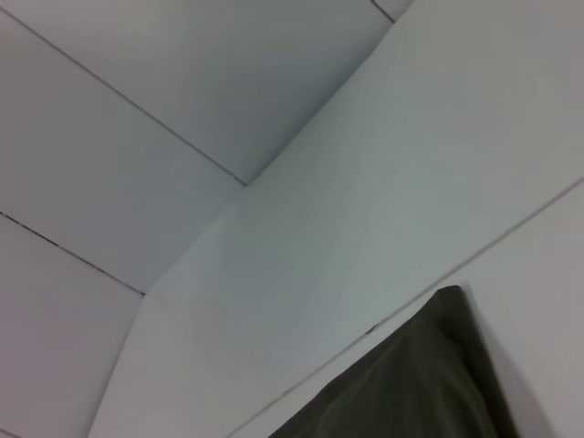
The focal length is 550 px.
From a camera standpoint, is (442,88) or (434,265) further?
(442,88)

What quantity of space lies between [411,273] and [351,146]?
0.317 metres

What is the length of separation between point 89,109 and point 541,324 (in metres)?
0.857

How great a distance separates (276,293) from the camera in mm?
661

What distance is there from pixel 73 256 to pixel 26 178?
200 millimetres

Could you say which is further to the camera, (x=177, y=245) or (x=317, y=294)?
(x=177, y=245)

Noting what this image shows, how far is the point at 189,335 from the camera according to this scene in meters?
0.843

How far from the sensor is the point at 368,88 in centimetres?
81.9

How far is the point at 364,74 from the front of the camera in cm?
87.2

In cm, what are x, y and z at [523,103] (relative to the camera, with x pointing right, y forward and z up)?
(19.1, 47.1, 9.9)

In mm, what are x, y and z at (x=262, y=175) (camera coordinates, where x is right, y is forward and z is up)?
(-65, 1022, 83)

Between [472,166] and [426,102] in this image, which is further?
[426,102]

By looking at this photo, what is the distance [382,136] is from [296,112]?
1.077 ft

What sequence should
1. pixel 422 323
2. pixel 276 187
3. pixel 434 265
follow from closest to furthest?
pixel 422 323, pixel 434 265, pixel 276 187

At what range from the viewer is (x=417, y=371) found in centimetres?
33.3

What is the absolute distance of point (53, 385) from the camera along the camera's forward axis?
1010mm

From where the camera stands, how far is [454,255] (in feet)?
1.398

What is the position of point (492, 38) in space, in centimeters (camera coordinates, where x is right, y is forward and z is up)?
(20.5, 58.8, 19.2)

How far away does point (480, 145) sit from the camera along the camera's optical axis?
486 millimetres

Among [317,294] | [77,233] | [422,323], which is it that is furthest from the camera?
[77,233]

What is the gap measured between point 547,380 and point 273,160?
2.527 ft

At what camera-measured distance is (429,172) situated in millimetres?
533

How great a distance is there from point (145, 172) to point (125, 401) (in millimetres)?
409
